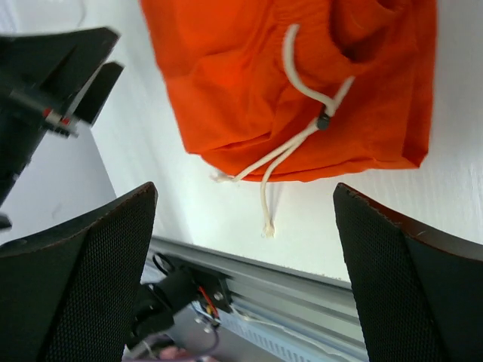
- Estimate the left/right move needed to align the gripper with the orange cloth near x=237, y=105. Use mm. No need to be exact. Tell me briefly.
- 17 mm to the left, more or less.
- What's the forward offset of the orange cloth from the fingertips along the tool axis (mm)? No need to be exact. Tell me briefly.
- About 145 mm, forward only.
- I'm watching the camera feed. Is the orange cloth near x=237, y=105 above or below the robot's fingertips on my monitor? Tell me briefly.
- The orange cloth near x=237, y=105 appears above the robot's fingertips in the picture.
